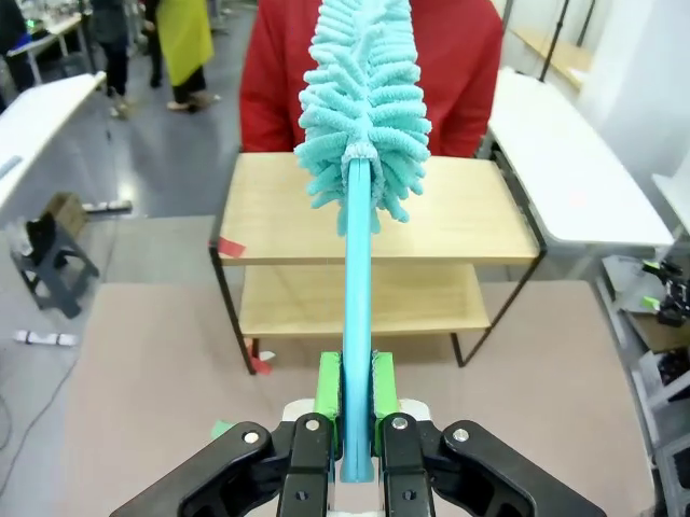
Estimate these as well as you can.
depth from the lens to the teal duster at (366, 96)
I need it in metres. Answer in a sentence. The camera sees the teal duster at (366, 96) at a depth of 0.165 m.
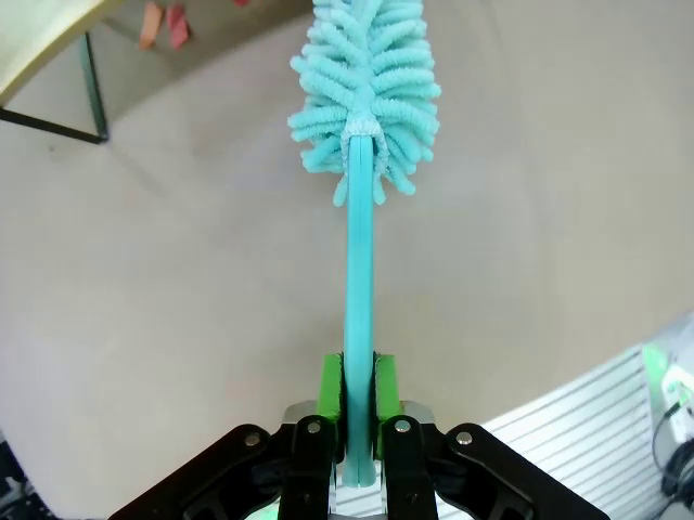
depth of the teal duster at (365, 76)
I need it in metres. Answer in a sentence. The camera sees the teal duster at (365, 76) at a depth of 0.145 m.
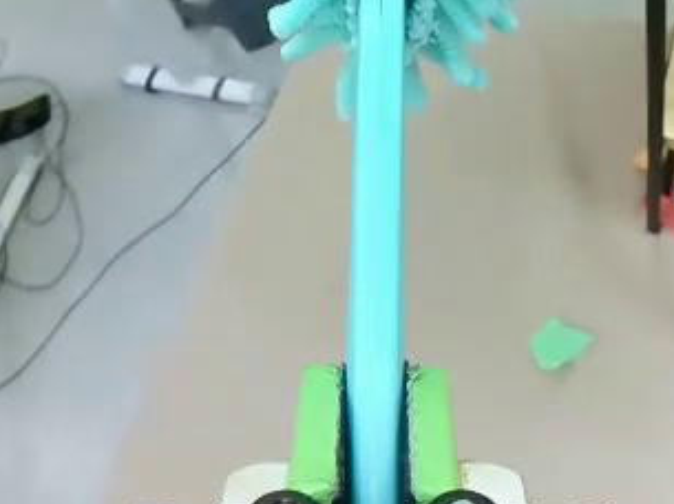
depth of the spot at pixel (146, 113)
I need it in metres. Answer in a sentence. The camera sees the spot at pixel (146, 113) at a depth of 2.067 m.
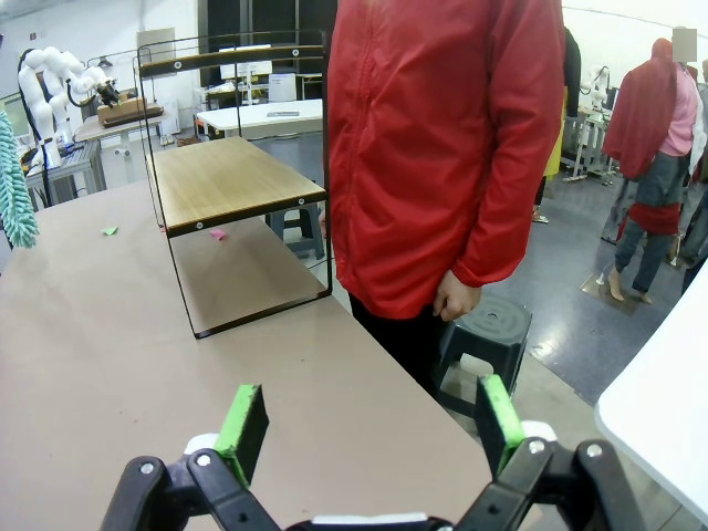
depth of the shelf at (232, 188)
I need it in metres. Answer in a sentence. The camera sees the shelf at (232, 188) at a depth of 0.510 m.
